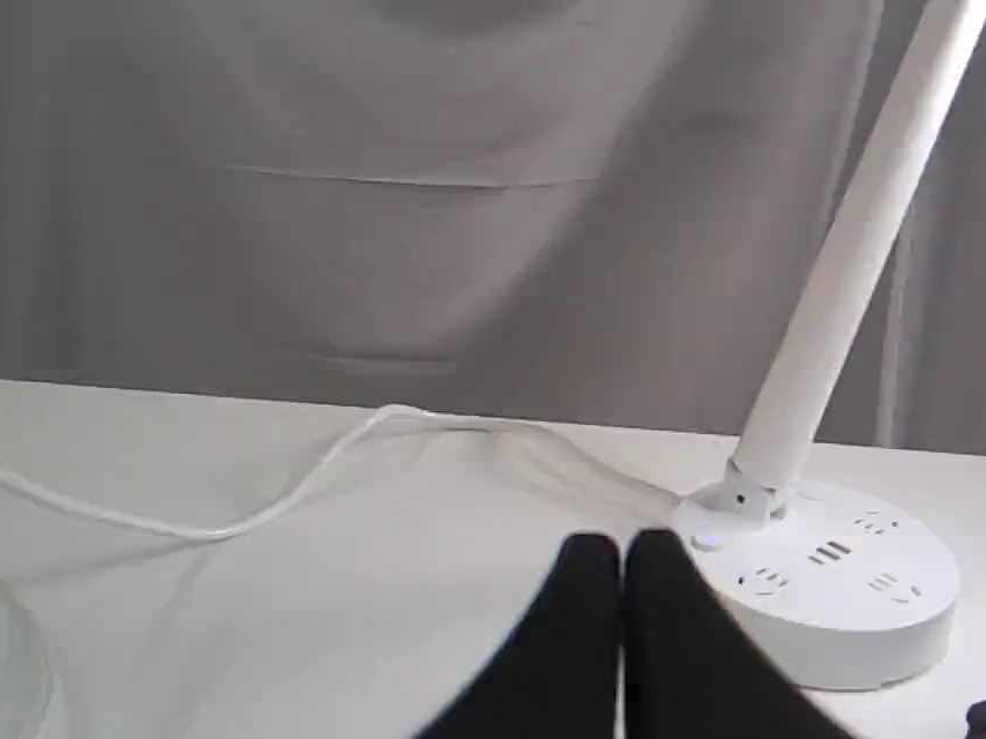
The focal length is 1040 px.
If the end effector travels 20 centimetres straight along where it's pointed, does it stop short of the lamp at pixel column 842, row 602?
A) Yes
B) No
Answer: A
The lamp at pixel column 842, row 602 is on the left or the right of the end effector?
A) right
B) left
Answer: A
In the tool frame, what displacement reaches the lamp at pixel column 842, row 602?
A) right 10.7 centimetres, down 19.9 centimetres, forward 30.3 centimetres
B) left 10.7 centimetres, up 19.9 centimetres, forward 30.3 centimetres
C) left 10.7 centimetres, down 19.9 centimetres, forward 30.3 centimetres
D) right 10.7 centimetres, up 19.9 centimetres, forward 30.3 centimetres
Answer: A
